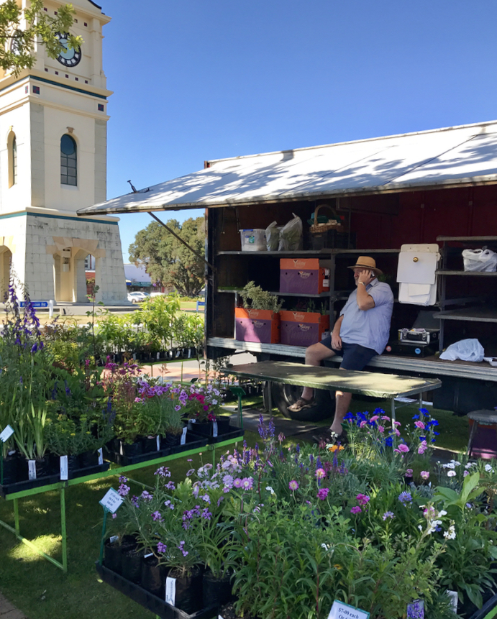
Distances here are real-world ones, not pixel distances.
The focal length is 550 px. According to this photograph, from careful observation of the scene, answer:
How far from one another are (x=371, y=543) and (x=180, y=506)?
35.0 inches

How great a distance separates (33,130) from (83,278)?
27.1 feet

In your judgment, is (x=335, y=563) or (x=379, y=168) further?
(x=379, y=168)

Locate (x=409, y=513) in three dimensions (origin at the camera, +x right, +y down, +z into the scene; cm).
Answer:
(72, 92, 247)

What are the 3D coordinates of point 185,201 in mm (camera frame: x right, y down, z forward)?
(-743, -1281, 6538)

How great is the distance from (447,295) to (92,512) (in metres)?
5.02

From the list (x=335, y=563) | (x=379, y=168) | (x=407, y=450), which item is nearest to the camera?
(x=335, y=563)

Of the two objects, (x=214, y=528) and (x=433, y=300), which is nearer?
(x=214, y=528)

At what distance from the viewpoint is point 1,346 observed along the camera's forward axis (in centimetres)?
473

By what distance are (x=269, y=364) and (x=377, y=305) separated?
1.42 metres

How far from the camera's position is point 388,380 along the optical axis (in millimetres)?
5198

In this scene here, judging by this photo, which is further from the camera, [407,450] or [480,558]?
[407,450]

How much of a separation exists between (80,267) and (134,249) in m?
28.8

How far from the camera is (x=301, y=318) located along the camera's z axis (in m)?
6.92

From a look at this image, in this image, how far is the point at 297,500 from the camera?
8.75 ft

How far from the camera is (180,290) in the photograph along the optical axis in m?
51.2

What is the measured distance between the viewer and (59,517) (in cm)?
419

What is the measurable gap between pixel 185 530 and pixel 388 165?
4434 mm

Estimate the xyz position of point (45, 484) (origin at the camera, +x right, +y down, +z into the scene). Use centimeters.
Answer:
(-120, 104, 326)

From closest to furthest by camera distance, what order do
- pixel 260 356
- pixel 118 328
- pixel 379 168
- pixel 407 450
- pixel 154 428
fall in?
pixel 407 450, pixel 154 428, pixel 379 168, pixel 260 356, pixel 118 328

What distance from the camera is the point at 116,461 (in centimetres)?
374

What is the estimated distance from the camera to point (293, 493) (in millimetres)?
2624

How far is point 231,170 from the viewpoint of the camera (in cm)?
807
